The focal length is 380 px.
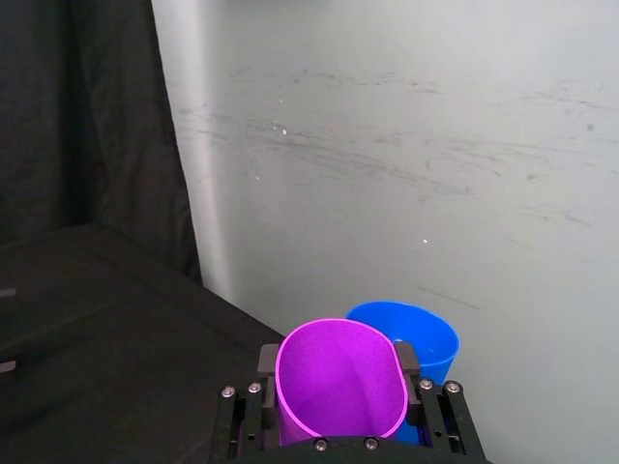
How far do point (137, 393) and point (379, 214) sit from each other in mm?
467

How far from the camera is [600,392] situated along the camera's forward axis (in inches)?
21.20

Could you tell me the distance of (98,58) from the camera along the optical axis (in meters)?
0.738

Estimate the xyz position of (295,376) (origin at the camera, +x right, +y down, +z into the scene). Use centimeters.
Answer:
(-0.6, 6.3, 16.6)

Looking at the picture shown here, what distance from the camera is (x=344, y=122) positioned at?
0.670 metres

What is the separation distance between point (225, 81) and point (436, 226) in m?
0.550

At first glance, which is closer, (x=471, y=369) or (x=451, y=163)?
(x=451, y=163)

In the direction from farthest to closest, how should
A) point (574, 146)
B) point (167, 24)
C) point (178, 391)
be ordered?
point (167, 24) > point (574, 146) > point (178, 391)

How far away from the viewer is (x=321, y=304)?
0.869m

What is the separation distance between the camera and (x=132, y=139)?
83.2cm

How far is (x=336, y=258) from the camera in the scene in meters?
0.790

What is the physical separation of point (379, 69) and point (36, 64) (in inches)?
23.11

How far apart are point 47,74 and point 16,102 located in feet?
0.235

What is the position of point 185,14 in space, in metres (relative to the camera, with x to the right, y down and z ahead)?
(-0.278, -0.490, 0.848)

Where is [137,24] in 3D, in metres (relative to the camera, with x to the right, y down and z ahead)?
(-0.341, -0.415, 0.752)

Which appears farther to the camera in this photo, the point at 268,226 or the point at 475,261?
the point at 268,226

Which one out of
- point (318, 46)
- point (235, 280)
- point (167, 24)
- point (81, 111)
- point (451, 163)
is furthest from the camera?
point (235, 280)

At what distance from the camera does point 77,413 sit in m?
0.369

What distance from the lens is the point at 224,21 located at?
0.779 meters

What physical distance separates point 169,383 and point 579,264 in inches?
20.99

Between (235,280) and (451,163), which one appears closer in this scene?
(451,163)

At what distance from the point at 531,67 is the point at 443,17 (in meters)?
0.136

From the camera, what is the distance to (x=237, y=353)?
44.9cm
